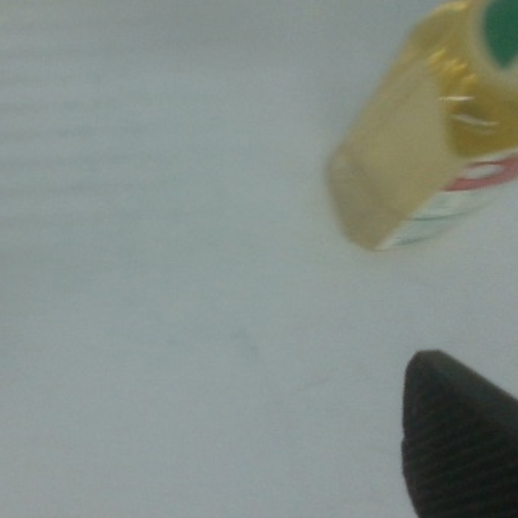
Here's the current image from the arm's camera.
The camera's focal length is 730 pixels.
How far from the tips of my gripper is the yellow bottle at (483, 100)? Answer: The Euclidean distance from the gripper fingertips to the yellow bottle at (483, 100) is 0.172 m.
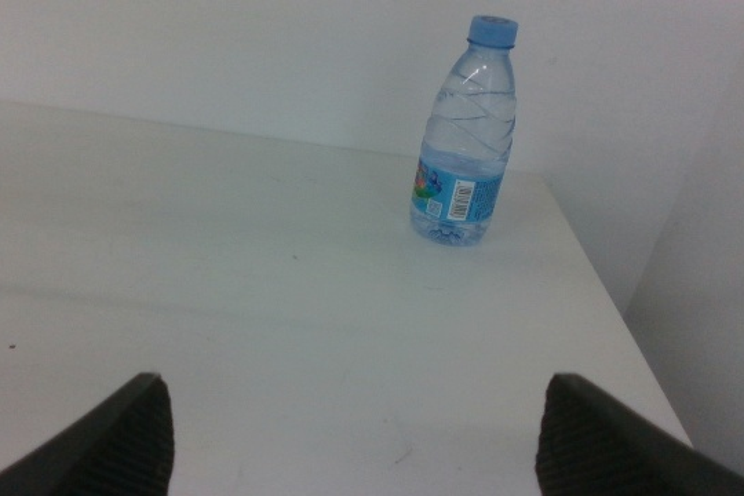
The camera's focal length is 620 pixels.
How far from the tips of my gripper is the blue cap at (491, 29)? Answer: The Euclidean distance from the gripper fingertips to the blue cap at (491, 29) is 0.366 m.
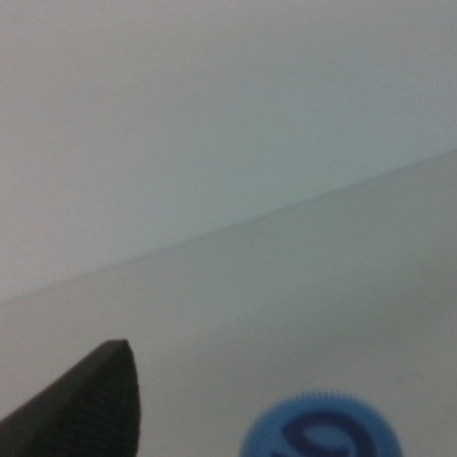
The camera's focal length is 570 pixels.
How far from the tips of my gripper is the blue cap at (320, 424)? Answer: The Euclidean distance from the gripper fingertips to the blue cap at (320, 424) is 0.229 m.
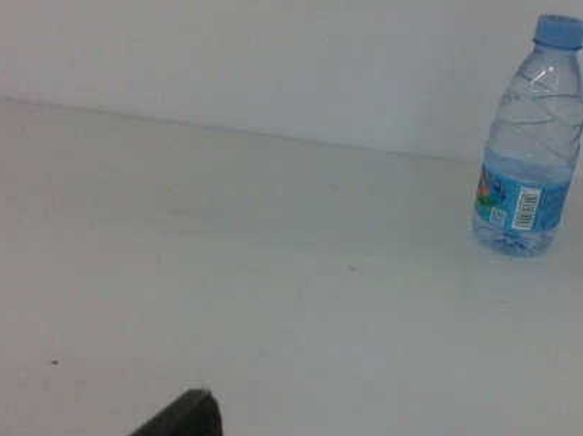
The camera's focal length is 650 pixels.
How far from the tips of my gripper is the blue cap at (560, 29)? Answer: The Euclidean distance from the gripper fingertips to the blue cap at (560, 29) is 0.366 m.
